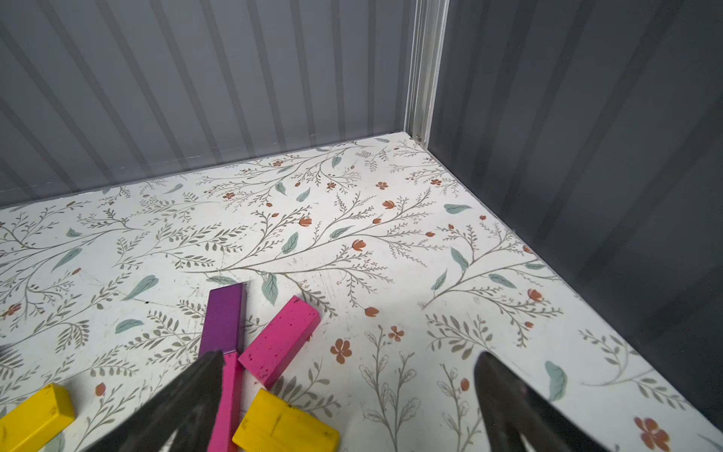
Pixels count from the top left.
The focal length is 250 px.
Q: What is the depth gap between the gripper fingertips and the slanted pink block located at <269, 353>, along the approach direction only? Use a full sentence.
A: Depth-wise, along the approach, the slanted pink block located at <269, 353> lies in front of the fingers by 6.4 centimeters.
Q: Is the slanted pink block located at <269, 353> leftward or rightward of the gripper? Use a full sentence.
A: To bring the tool in line with the slanted pink block located at <269, 353>, nudge it left.
